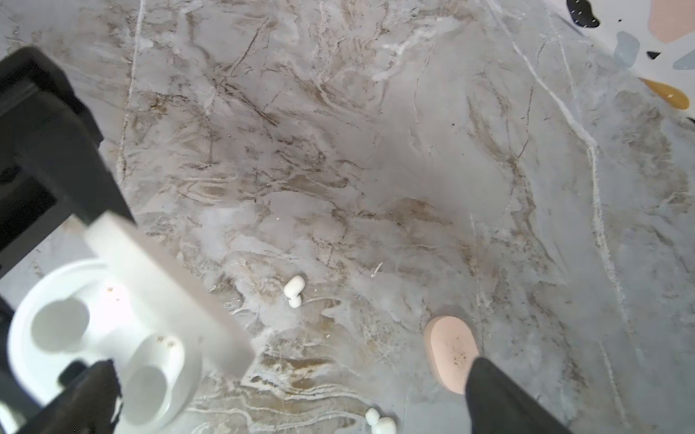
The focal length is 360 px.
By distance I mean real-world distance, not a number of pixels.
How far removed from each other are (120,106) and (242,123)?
0.140 m

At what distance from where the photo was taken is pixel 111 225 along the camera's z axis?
0.277ft

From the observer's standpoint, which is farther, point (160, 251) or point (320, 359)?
point (320, 359)

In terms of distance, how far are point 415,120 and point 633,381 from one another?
12.21 inches

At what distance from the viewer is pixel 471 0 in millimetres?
472

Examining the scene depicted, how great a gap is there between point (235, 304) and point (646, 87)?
0.569 meters

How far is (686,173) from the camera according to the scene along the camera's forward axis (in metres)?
0.465

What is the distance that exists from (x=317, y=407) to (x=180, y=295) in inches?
11.34

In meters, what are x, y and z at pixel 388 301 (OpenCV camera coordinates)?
(0.037, 0.075, 0.371)

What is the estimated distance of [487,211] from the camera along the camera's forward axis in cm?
41.0

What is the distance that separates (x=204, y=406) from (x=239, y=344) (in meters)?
0.276

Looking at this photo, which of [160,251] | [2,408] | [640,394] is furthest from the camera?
[640,394]

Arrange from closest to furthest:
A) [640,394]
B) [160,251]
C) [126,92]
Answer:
[160,251] → [126,92] → [640,394]

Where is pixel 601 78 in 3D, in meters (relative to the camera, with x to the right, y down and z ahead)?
(0.307, -0.163, 0.476)

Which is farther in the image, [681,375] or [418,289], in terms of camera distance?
[681,375]

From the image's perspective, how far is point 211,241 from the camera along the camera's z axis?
348 millimetres

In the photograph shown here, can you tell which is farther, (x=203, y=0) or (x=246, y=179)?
(x=203, y=0)

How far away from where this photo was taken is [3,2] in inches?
13.95

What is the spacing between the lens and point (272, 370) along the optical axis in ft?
1.105

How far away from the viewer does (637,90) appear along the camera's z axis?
480mm

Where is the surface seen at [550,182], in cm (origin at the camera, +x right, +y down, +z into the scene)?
(22.0, -3.9, 43.2)

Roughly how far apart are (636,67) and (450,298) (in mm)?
392

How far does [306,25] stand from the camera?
0.420 meters
